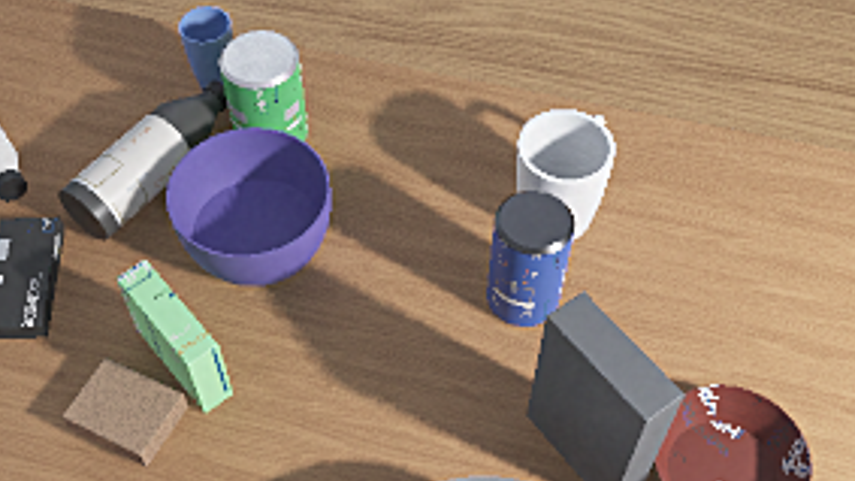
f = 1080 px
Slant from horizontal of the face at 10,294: 0 deg
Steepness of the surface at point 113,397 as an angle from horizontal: 0 deg
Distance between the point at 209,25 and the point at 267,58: 0.135 metres
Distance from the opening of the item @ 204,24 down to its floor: 0.077 metres
